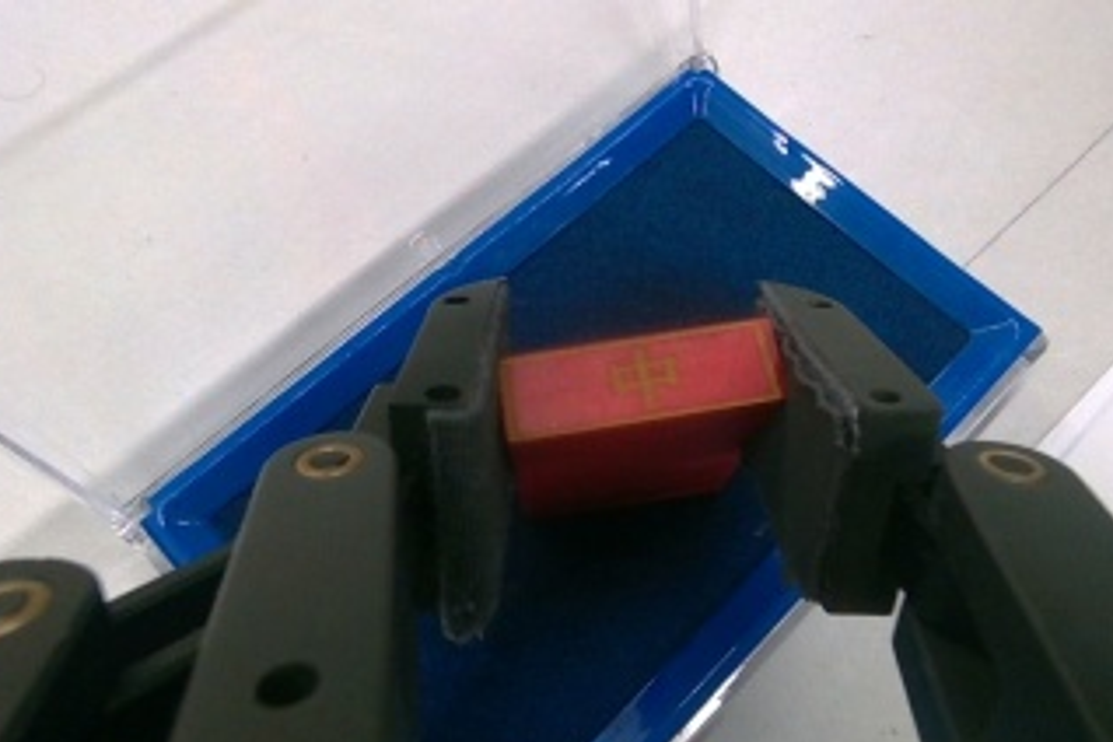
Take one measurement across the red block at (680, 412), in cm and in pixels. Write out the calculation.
Actual size: about 3.5 cm
Edge pixels: (505, 439), (782, 397)
Size in the image = sqrt((782 - 505)^2 + (439 - 397)^2) = 280 px
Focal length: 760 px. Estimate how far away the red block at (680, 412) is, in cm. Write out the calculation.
Depth = focal length * actual size / size in the image = 760 * 3.5 / 280 = 9.5 cm
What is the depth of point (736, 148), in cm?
14.6
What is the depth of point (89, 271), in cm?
15.3
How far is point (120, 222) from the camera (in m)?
0.157
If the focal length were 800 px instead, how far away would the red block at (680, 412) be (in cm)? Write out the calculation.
Depth = focal length * actual size / size in the image = 800 * 3.5 / 280 = 10.0 cm
